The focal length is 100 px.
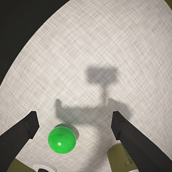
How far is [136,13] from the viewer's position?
18.0 cm

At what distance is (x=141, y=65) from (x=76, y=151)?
29.9 cm

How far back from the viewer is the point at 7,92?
206 millimetres

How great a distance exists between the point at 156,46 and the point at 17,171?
300.4 cm

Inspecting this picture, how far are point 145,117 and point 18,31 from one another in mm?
495

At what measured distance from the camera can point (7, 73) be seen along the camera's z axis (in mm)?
195

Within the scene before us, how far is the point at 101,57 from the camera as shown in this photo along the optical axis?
20.2 cm

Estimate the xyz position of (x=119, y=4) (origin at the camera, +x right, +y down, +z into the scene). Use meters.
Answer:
(0.079, -0.191, 0.174)

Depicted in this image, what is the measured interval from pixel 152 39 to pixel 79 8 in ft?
0.621

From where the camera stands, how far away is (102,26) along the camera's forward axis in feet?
0.612

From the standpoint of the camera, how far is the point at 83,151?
0.260 metres

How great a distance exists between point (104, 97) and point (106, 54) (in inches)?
3.72

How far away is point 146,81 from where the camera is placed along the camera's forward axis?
0.220 metres

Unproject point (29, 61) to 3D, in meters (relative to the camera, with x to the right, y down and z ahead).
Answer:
(-0.123, -0.054, 0.194)

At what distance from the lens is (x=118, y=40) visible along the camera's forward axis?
0.195 metres

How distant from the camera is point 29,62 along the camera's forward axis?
194mm

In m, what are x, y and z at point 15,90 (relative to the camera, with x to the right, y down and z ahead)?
(-0.174, 0.010, 0.206)
